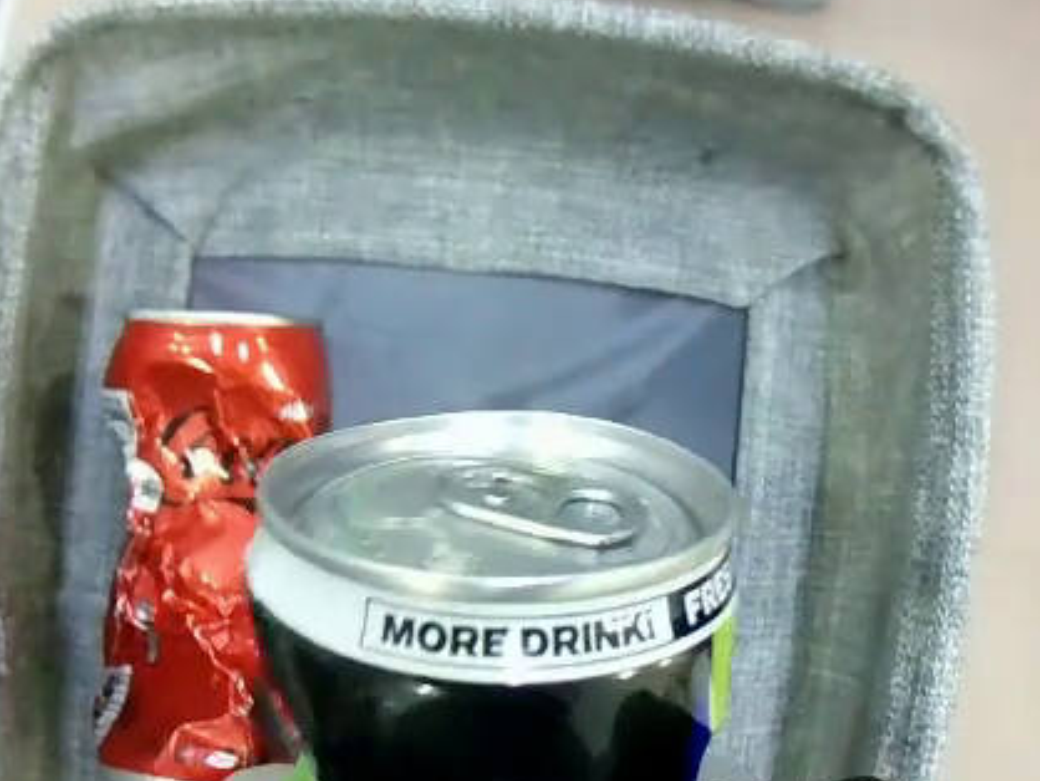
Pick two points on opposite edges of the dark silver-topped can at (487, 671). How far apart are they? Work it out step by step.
Physical size ≈ 5.1 cm
Edge pixels: (272, 671), (690, 671)
Size in pixels = 690 − 272 = 418 px
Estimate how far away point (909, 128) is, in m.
0.170
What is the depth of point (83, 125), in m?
0.198
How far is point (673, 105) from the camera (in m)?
0.202
